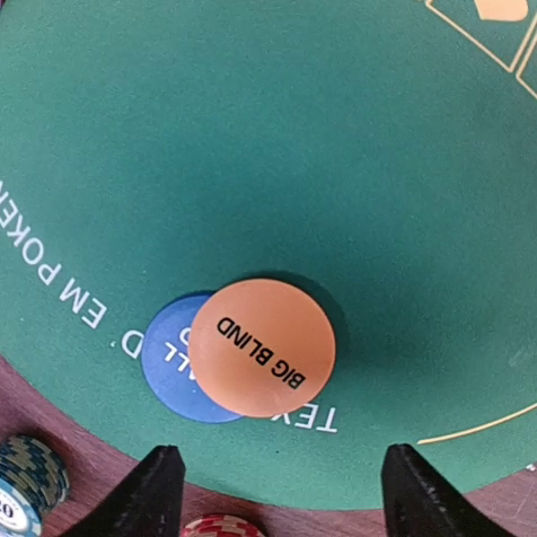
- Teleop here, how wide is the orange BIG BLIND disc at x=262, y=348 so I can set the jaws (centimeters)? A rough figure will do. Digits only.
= 5
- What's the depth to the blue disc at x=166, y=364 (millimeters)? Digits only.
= 128
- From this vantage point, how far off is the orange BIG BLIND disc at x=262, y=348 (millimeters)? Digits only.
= 123
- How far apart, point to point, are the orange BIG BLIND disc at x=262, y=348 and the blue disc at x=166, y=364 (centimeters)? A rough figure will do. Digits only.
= 4
